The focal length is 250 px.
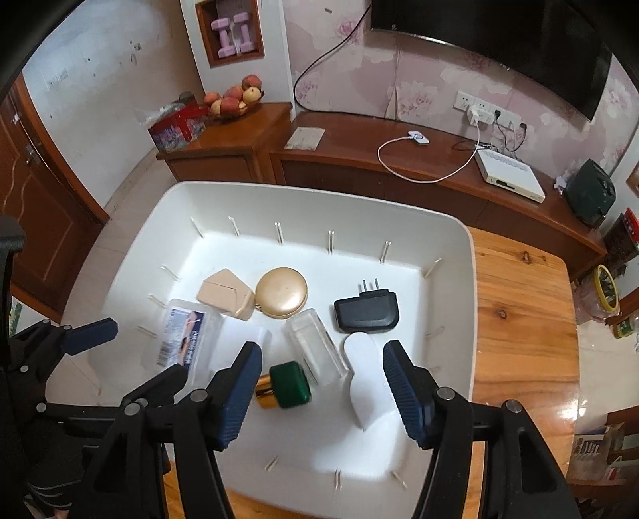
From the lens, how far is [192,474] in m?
0.041

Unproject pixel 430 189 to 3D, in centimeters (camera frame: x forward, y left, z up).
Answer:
(79.7, -39.3, 33.9)

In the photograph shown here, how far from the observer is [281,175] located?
0.933 meters

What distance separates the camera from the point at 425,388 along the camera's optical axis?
79 mm

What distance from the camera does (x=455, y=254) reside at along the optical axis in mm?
199

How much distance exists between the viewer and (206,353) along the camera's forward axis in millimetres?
202

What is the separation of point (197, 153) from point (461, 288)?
92.8 cm

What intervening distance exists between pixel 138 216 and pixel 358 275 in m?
1.659

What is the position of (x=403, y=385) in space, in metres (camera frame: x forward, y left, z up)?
(0.086, -0.031, -0.040)

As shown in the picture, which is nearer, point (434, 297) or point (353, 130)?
point (434, 297)

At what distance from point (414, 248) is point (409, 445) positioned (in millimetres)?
190

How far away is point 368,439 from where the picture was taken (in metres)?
0.186

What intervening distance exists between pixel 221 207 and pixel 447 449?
277 millimetres

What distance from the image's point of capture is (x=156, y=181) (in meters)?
1.404

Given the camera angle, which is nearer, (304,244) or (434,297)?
(434,297)

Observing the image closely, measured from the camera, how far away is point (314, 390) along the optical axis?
0.209m

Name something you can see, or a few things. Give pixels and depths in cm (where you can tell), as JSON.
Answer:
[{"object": "clear container", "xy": [315, 347]}, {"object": "white bin", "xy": [300, 208], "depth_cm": 22.6}, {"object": "black plug adapter", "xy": [367, 311], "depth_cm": 21.8}, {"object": "gold cap", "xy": [265, 393], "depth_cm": 18.0}, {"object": "wooden table", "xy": [519, 319], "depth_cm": 22.8}, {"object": "clear labelled box", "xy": [187, 339]}]
